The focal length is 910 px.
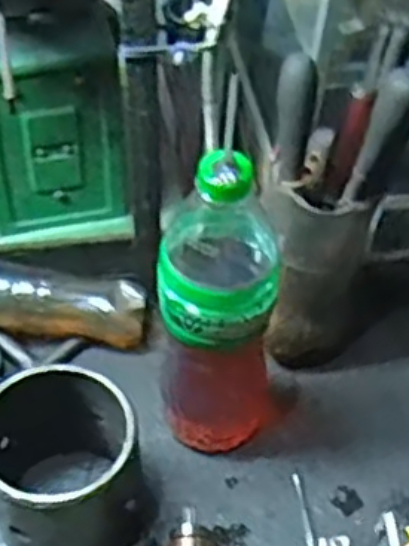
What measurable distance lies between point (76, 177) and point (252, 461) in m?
0.345

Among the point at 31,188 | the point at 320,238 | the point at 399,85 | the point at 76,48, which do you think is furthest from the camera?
the point at 31,188

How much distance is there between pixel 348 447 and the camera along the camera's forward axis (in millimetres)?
726

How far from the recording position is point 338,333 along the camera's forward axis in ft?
2.458

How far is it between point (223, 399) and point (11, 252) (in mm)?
235

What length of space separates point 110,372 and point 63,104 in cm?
25.0

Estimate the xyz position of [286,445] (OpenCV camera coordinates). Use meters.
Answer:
(0.066, 0.139, 0.720)

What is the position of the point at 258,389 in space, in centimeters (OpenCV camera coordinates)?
(4.1, 9.0, 69.8)

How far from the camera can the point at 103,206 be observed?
92.4 cm

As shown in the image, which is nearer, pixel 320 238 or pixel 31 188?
pixel 320 238

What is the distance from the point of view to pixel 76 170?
893mm

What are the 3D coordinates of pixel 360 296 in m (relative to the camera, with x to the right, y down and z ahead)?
(0.135, 0.021, 0.792)

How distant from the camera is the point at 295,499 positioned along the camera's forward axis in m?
0.688

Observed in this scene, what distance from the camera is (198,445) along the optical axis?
0.708m

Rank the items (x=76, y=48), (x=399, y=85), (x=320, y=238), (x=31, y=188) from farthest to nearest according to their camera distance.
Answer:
(x=31, y=188), (x=76, y=48), (x=320, y=238), (x=399, y=85)

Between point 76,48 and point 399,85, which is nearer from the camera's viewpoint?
point 399,85

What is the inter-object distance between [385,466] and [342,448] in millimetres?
37

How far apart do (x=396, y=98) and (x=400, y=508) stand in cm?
30.7

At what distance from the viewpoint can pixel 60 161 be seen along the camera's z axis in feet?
2.903

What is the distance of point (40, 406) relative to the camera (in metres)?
0.741

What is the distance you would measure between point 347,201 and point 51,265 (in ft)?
0.855

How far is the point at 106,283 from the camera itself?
76.4 cm
